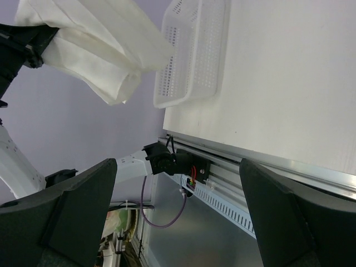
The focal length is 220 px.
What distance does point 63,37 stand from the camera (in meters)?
0.46

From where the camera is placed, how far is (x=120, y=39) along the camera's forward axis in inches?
17.45

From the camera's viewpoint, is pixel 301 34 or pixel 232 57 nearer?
pixel 301 34

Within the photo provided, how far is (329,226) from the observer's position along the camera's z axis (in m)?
0.06

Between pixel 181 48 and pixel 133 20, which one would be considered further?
pixel 181 48

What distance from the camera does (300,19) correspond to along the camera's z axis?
39.7cm

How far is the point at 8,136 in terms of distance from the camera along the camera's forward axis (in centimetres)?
47.3

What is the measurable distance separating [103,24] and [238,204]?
0.47m

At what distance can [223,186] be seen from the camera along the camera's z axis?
1.764 ft

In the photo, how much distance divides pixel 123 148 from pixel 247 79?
1.903ft

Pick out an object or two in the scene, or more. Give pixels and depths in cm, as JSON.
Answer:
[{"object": "skirt", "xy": [100, 50], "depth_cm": 46.2}, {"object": "basket", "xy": [195, 55], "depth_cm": 51.9}]

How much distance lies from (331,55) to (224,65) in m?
0.28

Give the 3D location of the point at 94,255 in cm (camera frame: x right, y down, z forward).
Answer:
(-4.5, 6.3, 11.3)

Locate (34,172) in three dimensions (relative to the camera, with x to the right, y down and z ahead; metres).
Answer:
(-0.344, 0.087, 0.510)

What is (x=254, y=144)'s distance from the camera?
465 millimetres

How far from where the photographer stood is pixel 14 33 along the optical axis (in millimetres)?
428

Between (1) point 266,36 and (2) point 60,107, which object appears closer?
(1) point 266,36

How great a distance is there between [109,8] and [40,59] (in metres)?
0.18
